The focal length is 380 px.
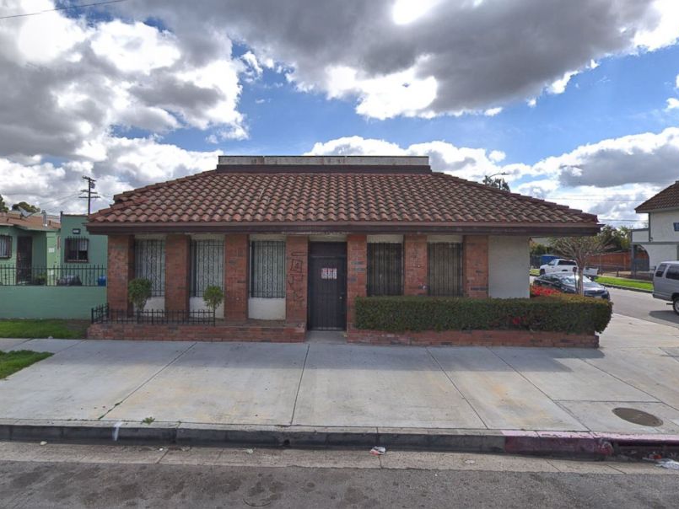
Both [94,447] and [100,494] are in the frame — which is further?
[94,447]

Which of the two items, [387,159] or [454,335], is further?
[387,159]

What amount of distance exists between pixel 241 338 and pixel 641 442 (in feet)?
22.0

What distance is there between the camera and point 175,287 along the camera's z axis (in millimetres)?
9080

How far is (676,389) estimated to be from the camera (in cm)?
592

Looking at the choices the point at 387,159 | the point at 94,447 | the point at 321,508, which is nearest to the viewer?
the point at 321,508

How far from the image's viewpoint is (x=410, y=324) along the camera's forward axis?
8040 mm

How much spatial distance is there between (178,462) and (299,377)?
7.95 ft

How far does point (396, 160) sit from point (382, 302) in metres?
6.29

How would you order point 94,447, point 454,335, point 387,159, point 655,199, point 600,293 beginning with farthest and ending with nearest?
point 655,199, point 600,293, point 387,159, point 454,335, point 94,447

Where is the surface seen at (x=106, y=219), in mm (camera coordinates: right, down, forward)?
(-5235, -790, 8448)

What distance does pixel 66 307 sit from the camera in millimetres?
9906

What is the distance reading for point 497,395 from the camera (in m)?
5.50

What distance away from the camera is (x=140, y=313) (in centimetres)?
861

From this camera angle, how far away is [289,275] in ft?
28.9

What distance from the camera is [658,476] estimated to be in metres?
3.79

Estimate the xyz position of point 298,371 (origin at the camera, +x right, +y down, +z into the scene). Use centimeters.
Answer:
(-70, 197, 638)

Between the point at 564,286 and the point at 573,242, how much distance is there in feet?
9.03

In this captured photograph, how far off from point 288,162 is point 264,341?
669 cm

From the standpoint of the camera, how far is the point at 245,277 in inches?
354

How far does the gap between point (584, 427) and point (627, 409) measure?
1.14 meters

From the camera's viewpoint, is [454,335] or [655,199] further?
[655,199]

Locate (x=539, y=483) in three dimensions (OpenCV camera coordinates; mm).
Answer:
(1923, 2201, 3636)
